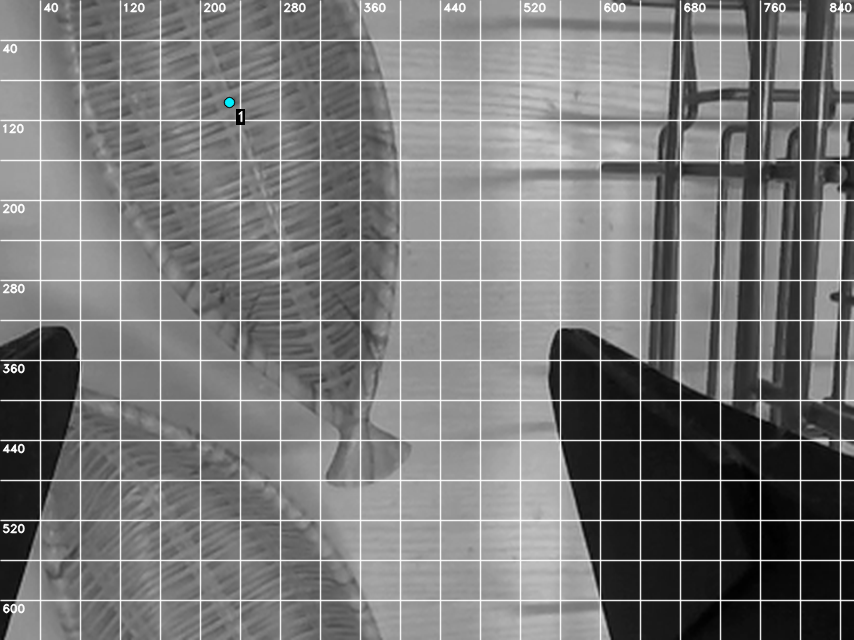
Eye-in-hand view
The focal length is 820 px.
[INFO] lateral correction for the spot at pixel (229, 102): 0.041 meters to the left
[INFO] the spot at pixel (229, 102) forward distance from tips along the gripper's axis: 0.161 meters
